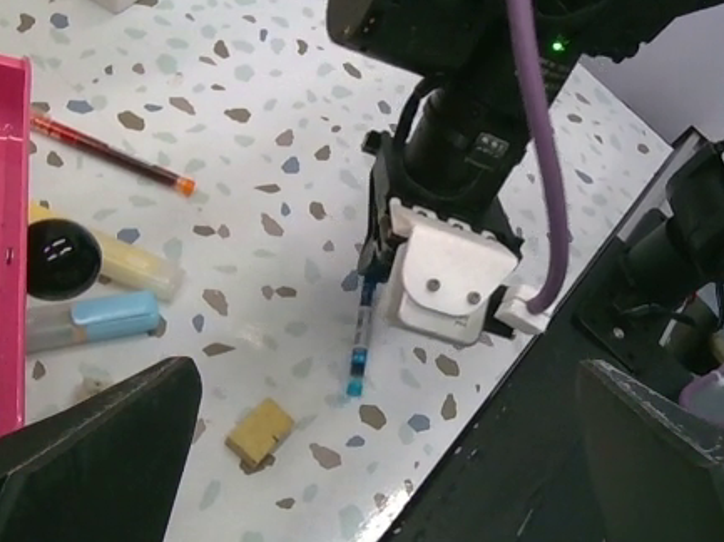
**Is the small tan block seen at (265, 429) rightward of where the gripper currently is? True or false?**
False.

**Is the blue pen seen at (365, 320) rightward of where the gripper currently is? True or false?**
False.

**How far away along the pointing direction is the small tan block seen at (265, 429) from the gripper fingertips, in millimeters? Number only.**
92

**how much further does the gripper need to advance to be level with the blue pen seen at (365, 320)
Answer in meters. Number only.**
0.181

